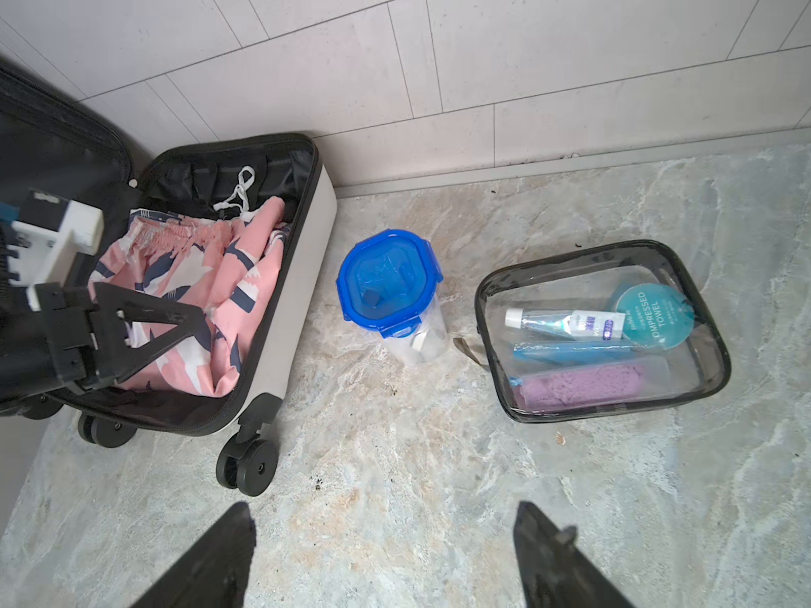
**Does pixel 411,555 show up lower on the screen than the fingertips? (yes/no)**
yes

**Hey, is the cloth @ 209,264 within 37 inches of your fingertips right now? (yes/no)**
yes

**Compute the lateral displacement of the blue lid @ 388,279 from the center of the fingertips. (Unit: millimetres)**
right by 14

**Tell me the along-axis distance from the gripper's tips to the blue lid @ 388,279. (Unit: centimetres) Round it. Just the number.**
22

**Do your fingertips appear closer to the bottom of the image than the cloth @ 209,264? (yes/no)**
yes

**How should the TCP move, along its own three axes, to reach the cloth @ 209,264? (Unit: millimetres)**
left by 213, down by 45, forward by 375

